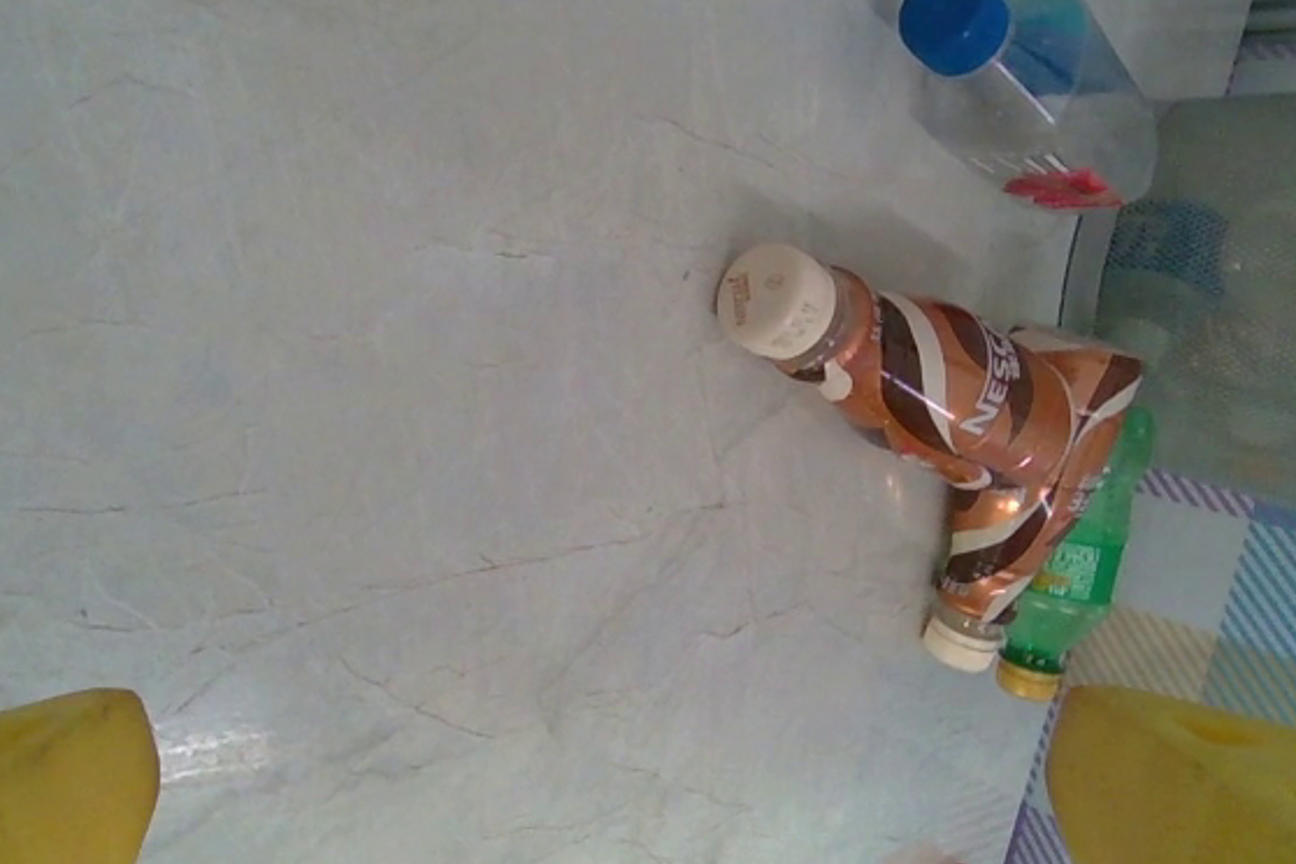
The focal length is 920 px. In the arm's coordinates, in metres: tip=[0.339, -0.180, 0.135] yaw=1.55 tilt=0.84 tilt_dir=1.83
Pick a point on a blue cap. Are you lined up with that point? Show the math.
Blue cap: pixel (953, 19)
Going straight down, the gripper lands at: (147, 483)
Offset right in the image: about 0.241 m
Offset up in the image: about 0.099 m
Image right, in the arm's axes = (cos(yaw), sin(yaw)) = (cos(1.55), sin(1.55)) = (0.021, 1.000)
Image up, in the arm's axes = (-sin(yaw), cos(yaw)) = (-1.000, 0.021)
Move = offset right * image right + offset up * image up = 0.241 * (0.021, 1.000) + 0.099 * (-1.000, 0.021) = (-0.094, 0.243) m
Target = tip + move = (0.339, -0.180) + (-0.094, 0.243) = (0.245, 0.063) m
Distance to move = sqrt((-0.094)^2 + 0.243^2) = 0.261 m
Lined up (within 0.02 m)? 0.261 >= 0.02, so no
